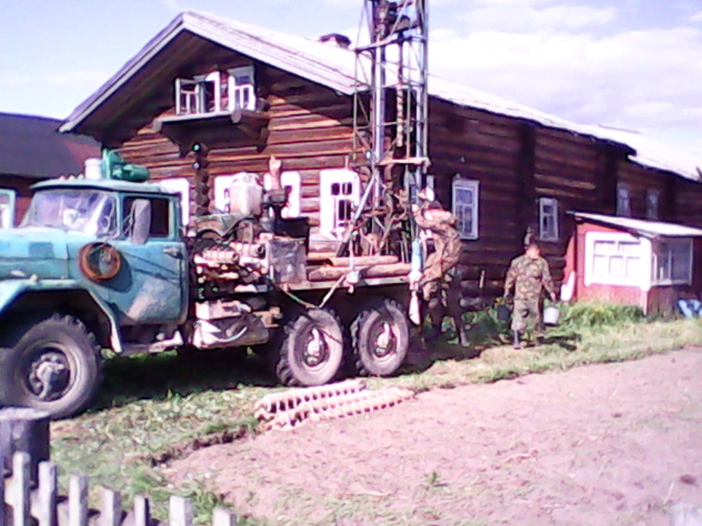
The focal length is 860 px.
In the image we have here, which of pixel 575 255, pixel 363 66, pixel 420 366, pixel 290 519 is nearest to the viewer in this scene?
pixel 290 519

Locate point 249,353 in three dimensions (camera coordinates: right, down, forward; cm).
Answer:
(-136, 122, 1152)

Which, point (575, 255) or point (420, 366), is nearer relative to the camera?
point (420, 366)

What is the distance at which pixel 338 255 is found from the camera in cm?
1241

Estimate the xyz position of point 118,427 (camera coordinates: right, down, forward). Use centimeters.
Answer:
(-198, 140, 730)

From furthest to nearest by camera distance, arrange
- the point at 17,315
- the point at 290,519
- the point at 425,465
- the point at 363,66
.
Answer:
the point at 363,66 > the point at 17,315 > the point at 425,465 > the point at 290,519

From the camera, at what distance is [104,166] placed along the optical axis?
28.9 ft

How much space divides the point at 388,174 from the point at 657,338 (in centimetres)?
552

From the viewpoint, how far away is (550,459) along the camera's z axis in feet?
21.2

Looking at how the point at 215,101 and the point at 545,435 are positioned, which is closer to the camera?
the point at 545,435

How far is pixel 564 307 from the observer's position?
1783 cm

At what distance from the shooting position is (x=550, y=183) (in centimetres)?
2020

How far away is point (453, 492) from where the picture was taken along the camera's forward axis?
5.61 metres

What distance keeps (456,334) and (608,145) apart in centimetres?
1035

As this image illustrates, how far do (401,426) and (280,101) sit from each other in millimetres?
10711

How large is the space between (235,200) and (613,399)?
476 cm

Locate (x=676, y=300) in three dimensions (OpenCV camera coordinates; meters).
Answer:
(7.81, 0.90, 20.56)

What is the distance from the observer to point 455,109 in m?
16.8

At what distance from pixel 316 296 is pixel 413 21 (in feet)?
20.9

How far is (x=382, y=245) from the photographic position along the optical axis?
43.9ft

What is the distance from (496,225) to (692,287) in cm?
637

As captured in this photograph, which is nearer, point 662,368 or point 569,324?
point 662,368

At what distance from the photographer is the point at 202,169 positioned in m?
18.5
